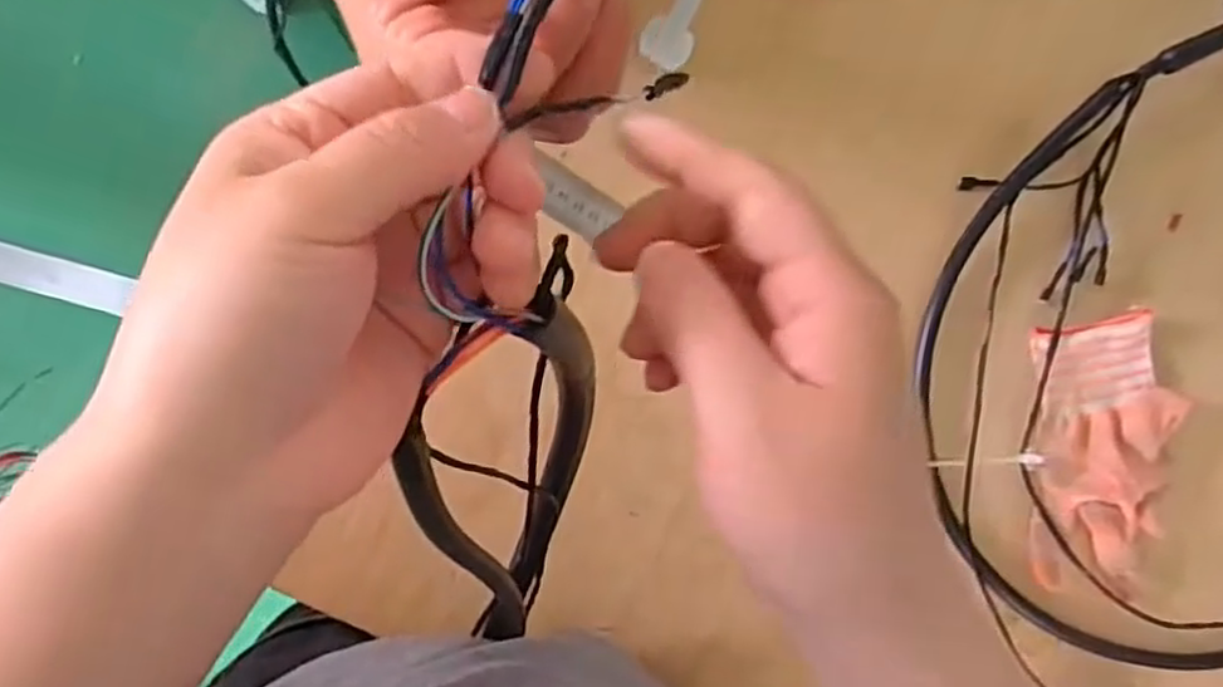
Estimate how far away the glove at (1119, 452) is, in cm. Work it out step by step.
Opposite edges: (1115, 315), (1060, 591)
Actual span ≈ 16.6 cm
Span in pixels = √((1115 - 1060)² + (591 - 315)²) = 281 px
Focal length ≈ 880 px
Depth = focal length · actual span / span in pixels = 880 · 16.6 / 281 = 52.0 cm
